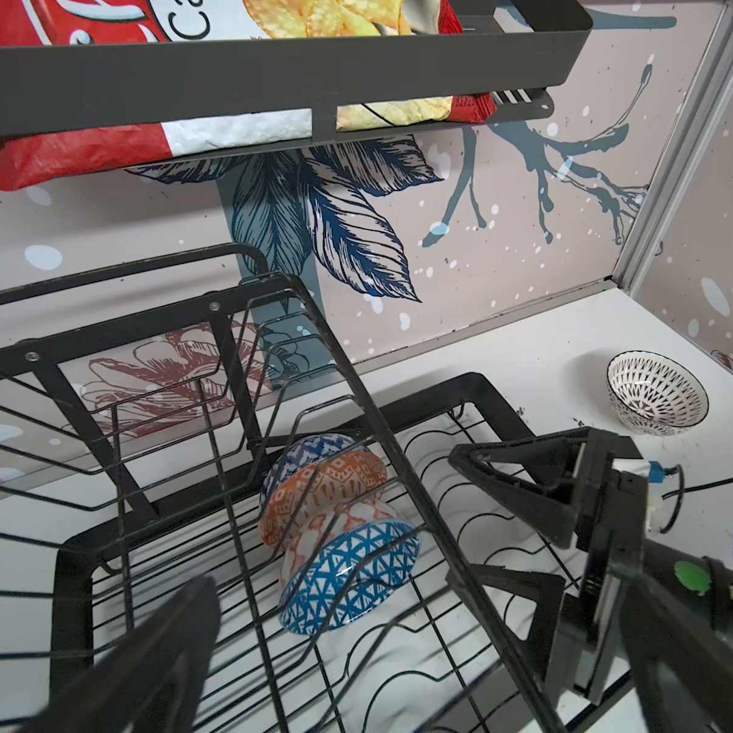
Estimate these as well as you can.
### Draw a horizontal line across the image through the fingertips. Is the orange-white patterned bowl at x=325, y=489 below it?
no

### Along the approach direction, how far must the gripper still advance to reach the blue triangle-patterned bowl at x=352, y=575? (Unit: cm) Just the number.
14.0

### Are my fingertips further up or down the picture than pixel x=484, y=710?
up

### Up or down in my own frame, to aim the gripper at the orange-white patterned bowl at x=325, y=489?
down

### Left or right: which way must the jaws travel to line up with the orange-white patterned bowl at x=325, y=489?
left

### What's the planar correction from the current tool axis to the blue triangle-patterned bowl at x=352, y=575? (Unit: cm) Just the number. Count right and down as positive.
-4.4, 17.8

